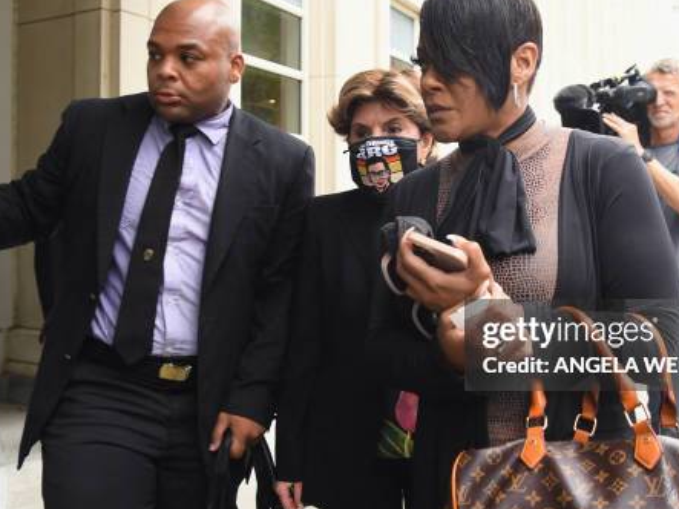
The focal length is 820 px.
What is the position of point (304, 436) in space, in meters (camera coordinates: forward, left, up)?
(2.34, 0.10, -0.51)

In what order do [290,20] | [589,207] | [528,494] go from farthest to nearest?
[290,20], [589,207], [528,494]

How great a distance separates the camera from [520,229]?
1.47 m

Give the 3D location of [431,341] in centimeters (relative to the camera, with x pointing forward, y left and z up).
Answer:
(154, -17, -16)

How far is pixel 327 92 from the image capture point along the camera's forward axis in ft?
26.7

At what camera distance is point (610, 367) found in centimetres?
130

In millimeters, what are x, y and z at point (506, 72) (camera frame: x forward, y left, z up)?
(1498, -308, 335)

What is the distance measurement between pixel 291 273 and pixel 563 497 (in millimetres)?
1281

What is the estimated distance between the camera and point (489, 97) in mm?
1501

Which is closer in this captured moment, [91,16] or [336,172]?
[91,16]

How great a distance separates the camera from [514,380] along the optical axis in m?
1.40

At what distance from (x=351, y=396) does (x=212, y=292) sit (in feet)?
1.64

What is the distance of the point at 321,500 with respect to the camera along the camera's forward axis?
2.27 meters

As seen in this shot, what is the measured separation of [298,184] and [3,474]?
2.97 m

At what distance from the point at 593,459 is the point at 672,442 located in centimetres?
12

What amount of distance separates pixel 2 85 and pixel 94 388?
4.54m

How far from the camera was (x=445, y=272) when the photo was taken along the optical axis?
1.35m

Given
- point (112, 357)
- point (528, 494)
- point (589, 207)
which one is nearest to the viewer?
point (528, 494)

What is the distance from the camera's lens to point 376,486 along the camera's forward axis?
2265 mm

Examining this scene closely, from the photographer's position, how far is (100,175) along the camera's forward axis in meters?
2.18

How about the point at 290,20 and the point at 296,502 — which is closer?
the point at 296,502

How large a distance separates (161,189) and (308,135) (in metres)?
6.17
